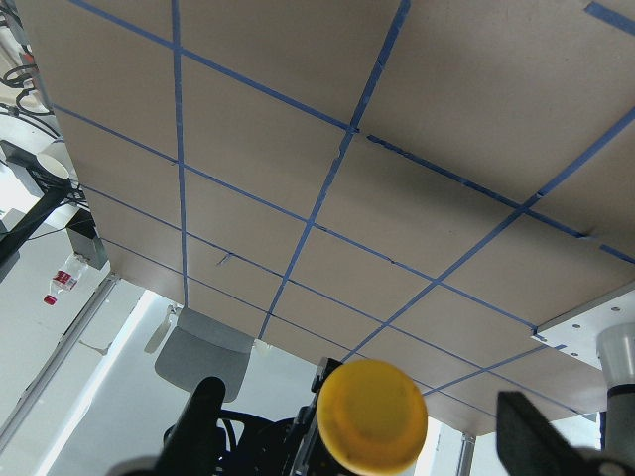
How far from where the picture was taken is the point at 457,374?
42.90 inches

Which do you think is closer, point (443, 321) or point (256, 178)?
point (256, 178)

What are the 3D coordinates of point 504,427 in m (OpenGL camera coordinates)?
(0.056, -0.058, -0.140)

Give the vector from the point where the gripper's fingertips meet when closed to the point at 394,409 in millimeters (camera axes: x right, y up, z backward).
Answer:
(28, -33, -84)

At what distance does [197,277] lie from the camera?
1.17 m

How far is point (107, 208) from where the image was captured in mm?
1023

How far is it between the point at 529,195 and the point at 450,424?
1.07 m

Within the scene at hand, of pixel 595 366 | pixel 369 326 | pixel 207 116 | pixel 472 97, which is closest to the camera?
pixel 472 97

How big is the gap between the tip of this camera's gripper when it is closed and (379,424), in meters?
0.09

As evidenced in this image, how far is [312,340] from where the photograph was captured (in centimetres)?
124.5

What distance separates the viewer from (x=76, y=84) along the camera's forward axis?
0.70 metres

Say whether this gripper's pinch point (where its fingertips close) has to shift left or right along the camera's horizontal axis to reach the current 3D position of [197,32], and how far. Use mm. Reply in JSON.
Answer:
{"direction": "left", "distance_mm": 154}

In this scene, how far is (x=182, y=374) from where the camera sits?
6.598 feet

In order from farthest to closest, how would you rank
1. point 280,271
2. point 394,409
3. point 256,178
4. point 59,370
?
point 59,370
point 280,271
point 256,178
point 394,409

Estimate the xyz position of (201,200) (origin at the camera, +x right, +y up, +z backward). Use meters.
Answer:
(-0.217, 0.069, -0.853)

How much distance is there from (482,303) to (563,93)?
44.1 cm

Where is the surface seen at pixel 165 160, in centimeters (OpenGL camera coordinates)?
(-26.2, 13.2, -78.4)

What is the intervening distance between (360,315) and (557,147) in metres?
0.61

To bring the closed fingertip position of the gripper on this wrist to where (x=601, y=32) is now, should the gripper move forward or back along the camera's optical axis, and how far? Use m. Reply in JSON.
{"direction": "forward", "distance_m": 0.230}

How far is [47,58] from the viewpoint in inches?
26.57

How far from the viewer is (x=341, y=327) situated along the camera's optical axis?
1105 millimetres

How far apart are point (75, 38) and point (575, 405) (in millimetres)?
1153

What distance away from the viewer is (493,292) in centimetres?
76.3

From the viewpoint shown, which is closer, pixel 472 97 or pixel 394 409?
pixel 394 409

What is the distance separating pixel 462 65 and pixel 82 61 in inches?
20.62

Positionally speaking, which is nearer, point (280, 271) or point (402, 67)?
point (402, 67)

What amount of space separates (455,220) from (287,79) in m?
0.30
